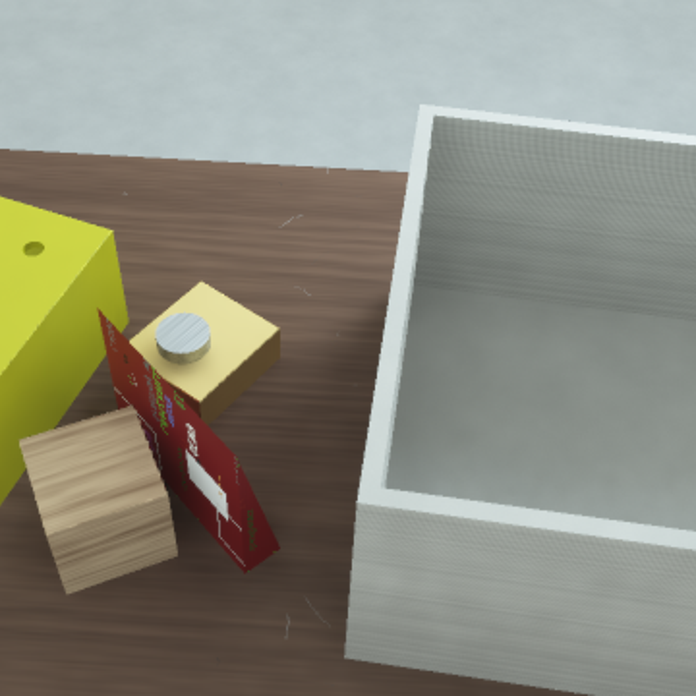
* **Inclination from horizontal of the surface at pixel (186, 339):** 0°
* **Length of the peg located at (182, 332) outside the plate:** 0.8 centimeters
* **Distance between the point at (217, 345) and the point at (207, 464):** 10.5 centimeters
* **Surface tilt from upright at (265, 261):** 90°
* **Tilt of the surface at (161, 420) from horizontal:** 90°
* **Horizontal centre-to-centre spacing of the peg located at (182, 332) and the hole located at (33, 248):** 7.3 centimeters
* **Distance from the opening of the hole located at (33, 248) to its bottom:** 0.4 centimeters
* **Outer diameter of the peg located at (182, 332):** 2.7 centimeters
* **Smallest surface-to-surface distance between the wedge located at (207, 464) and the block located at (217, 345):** 0.6 centimeters
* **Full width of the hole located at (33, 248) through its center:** 1.0 centimeters
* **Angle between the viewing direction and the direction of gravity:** 41°
